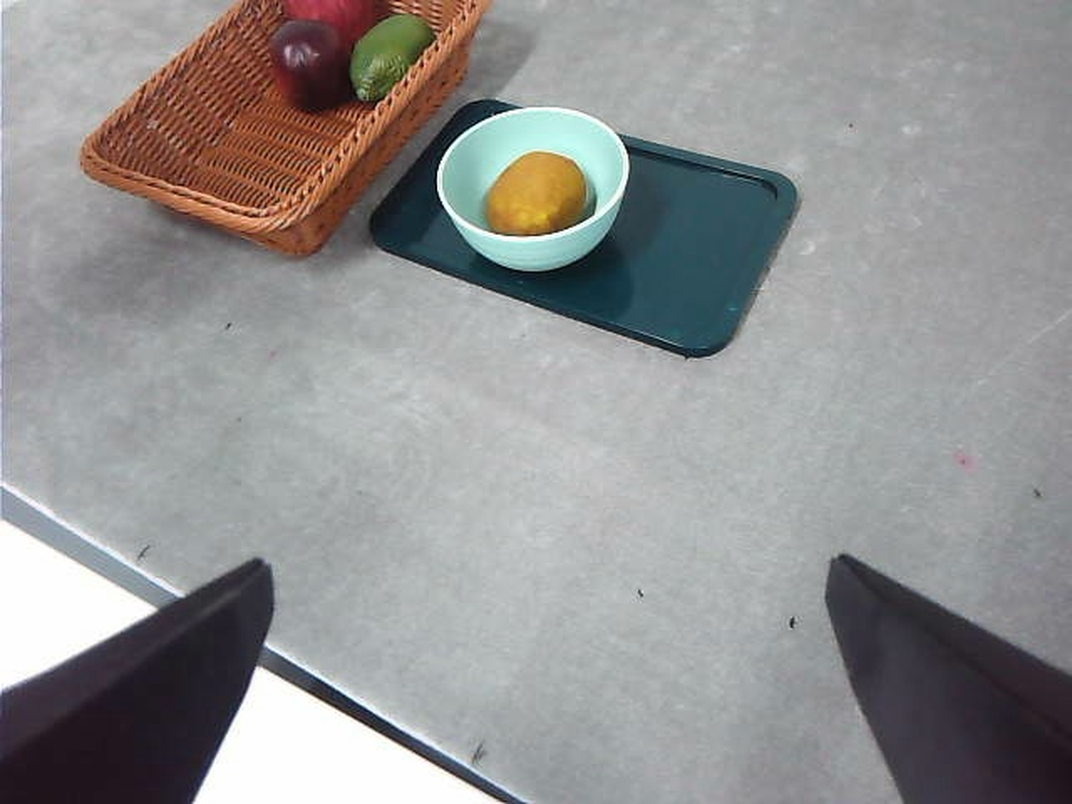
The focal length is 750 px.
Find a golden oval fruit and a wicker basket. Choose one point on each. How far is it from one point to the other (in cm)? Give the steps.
Golden oval fruit: at (536, 195), depth ≈ 47.4 cm
Wicker basket: at (253, 144), depth ≈ 58.6 cm
Offset across the image ≈ 23.1 cm
Depth offset = 58.6 - 47.4 = 11.2 cm
Distance = sqrt(offset across the image^2 + depth offset^2) = sqrt(23.1^2 + 11.2^2) = 25.7 cm
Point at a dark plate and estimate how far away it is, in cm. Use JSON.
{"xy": [704, 253], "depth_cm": 49.4}
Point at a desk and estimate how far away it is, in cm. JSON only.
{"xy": [553, 501], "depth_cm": 41.4}
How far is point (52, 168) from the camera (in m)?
0.606
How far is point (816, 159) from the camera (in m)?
0.537
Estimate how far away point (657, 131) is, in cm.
56.8
